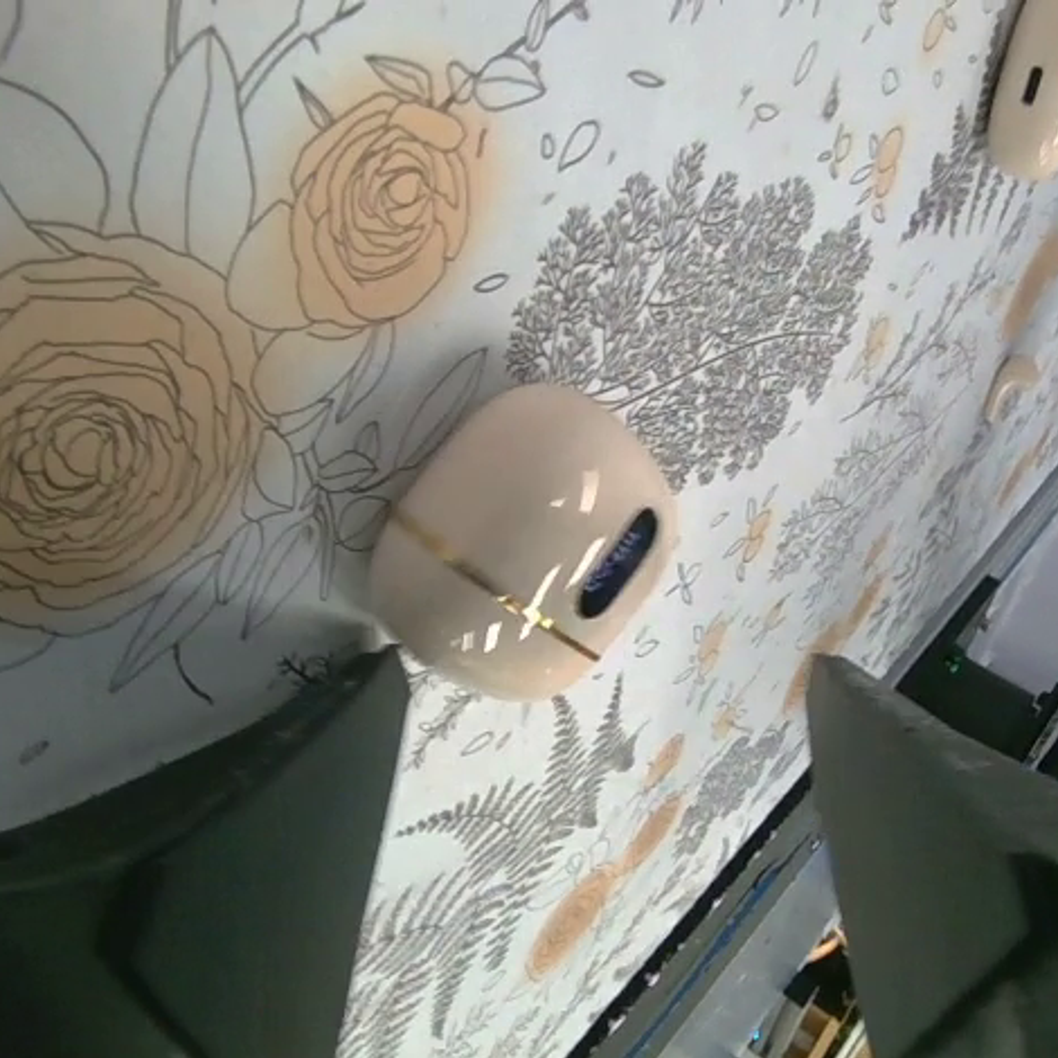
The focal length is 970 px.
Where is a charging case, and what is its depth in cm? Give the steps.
Pixel: (523, 552)
Endpoints: (433, 667), (618, 424)
Span in the image = √((618 − 433)² + (667 − 424)²) = 305 px
Real span ≈ 4.3 cm
Depth = focal length × real span / span in the image = 970 × 4.3 / 305 = 13.7 cm
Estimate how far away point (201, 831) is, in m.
0.080
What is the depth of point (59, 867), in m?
0.068
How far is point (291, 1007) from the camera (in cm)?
10.2
